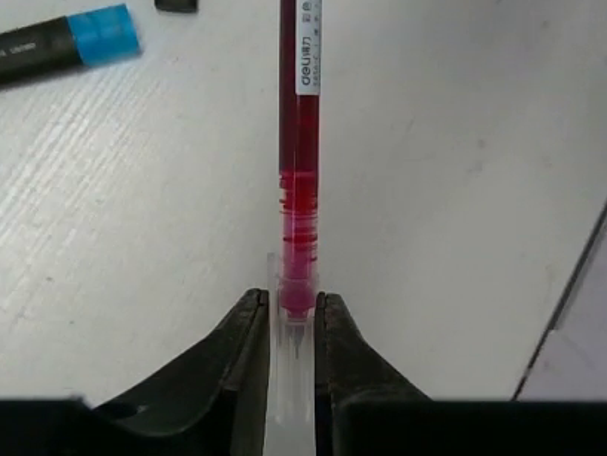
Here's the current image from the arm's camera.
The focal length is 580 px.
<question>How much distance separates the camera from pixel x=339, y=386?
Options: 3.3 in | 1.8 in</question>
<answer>3.3 in</answer>
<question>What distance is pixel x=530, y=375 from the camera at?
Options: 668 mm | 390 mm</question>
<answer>390 mm</answer>
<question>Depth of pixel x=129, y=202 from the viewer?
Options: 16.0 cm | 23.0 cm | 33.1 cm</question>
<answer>33.1 cm</answer>
